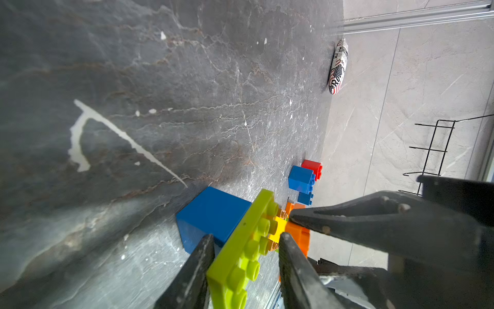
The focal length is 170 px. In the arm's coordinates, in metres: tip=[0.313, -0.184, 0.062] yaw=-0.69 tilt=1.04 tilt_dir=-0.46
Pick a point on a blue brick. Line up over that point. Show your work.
Blue brick: at (213, 214)
Spot straight below the gripper: (246, 245)
Error right in the picture ≈ 0.003 m
Error up in the picture ≈ 0.008 m
Picture right, in the arm's axes = (cos(yaw), sin(yaw)) = (cos(-0.69), sin(-0.69)) = (0.771, -0.637)
Picture up, in the arm's axes = (-sin(yaw), cos(yaw)) = (0.637, 0.771)
Move = error right × picture right + error up × picture up = 0.003 × (0.771, -0.637) + 0.008 × (0.637, 0.771) = (0.007, 0.004) m
New position = tip + move = (0.313, -0.184) + (0.007, 0.004) = (0.320, -0.180) m
Length of the move = √(0.007² + 0.004²) = 0.008 m
Already lined up (within 0.02 m)? 0.008 < 0.02, so yes
